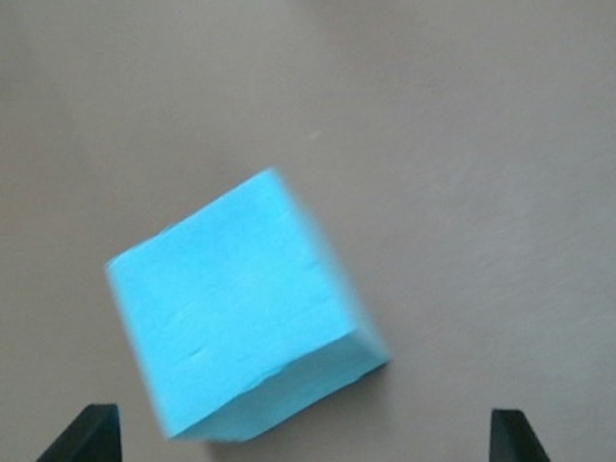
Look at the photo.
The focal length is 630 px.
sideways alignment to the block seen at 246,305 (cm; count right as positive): -2
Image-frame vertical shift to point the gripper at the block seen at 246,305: up
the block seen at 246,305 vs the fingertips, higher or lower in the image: higher
